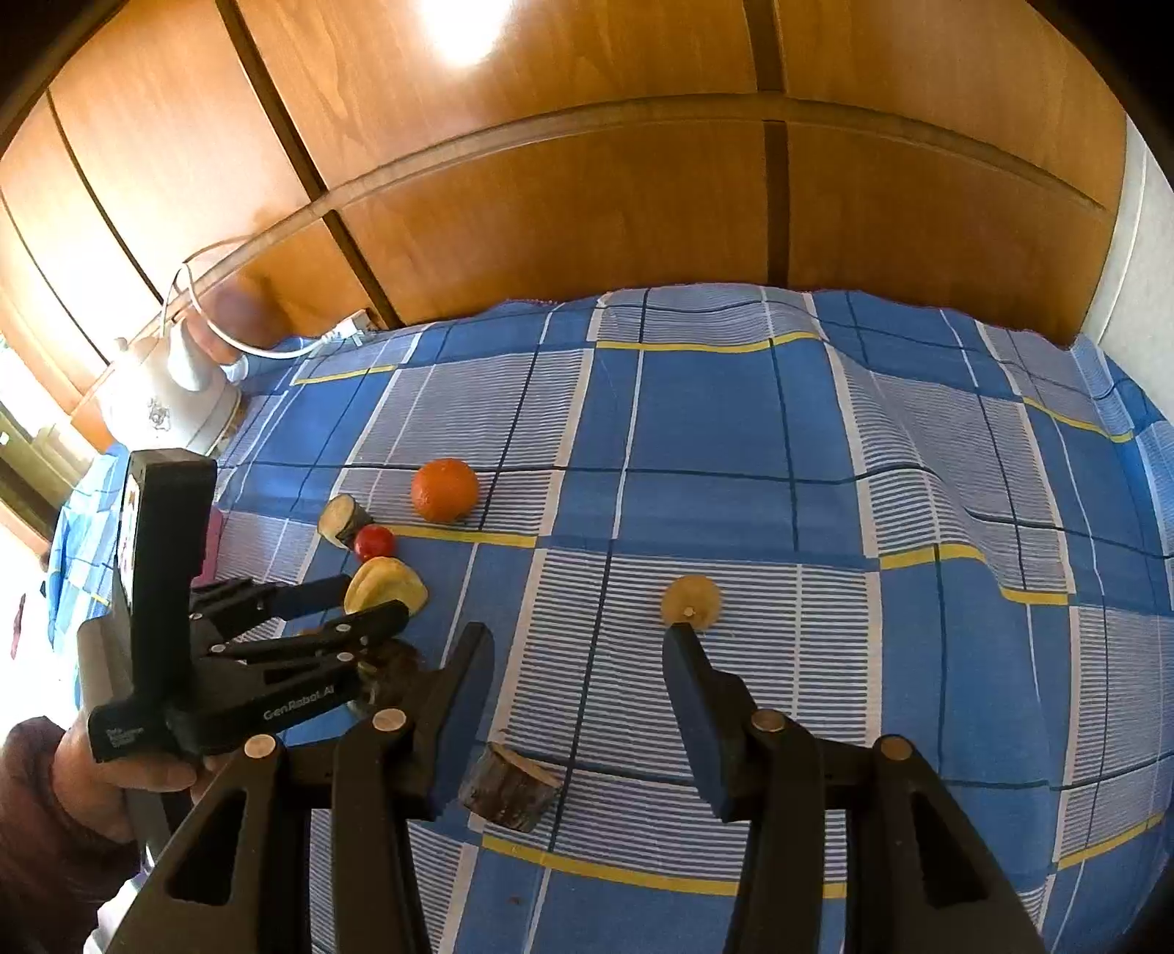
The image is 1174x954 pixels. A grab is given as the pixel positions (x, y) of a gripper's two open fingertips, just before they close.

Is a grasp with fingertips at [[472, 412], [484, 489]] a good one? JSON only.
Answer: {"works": false, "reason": "finger_hits_object"}

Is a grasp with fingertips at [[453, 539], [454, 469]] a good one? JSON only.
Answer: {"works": true}

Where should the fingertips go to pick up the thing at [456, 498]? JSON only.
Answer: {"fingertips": [[405, 506], [508, 483]]}

